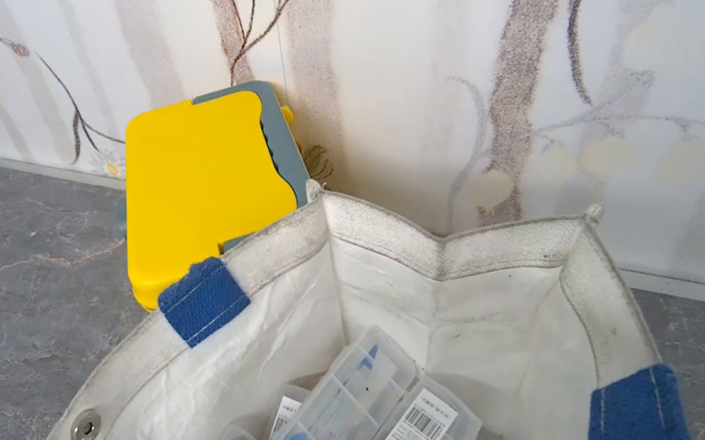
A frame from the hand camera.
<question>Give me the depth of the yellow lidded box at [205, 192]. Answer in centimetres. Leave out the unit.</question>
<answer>39</answer>
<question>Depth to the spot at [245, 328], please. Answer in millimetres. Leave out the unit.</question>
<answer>266</answer>
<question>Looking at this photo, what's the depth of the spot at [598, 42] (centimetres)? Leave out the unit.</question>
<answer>42</answer>
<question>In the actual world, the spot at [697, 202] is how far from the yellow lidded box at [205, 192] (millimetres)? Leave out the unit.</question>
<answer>427</answer>
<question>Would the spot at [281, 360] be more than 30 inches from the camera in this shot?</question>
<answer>no</answer>
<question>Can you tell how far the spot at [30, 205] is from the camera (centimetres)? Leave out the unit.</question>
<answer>62</answer>
